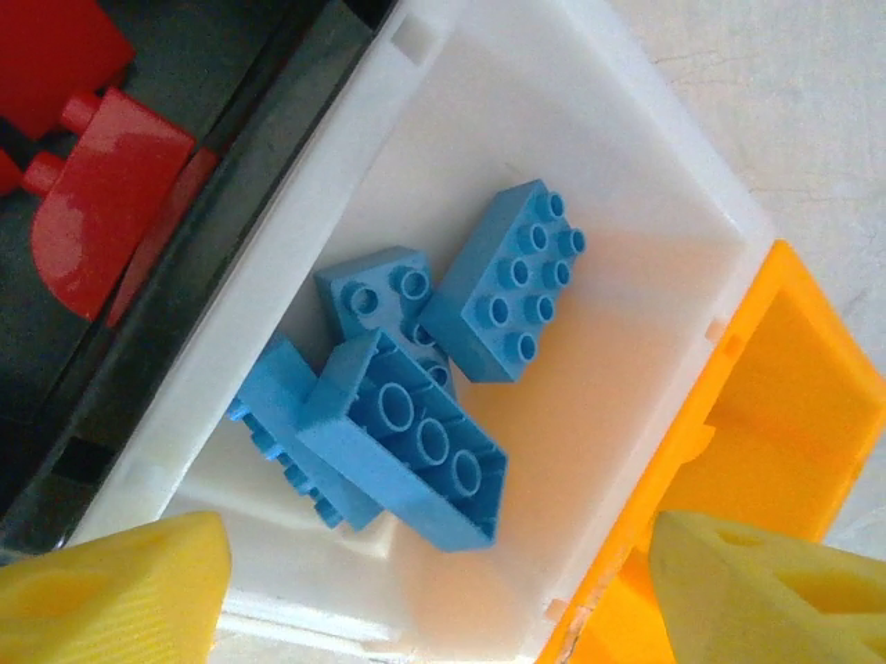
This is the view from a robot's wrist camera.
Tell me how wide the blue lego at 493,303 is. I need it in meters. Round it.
Approximately 0.04 meters.

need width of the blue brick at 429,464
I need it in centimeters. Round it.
The blue brick at 429,464: about 3 centimeters.

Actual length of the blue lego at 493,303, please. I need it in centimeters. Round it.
6 centimeters end to end.

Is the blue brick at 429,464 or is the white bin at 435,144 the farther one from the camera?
The white bin is further.

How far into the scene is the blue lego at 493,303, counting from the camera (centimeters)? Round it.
Estimated at 16 centimeters.

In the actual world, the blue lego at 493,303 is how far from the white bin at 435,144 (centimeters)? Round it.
6 centimeters or so.

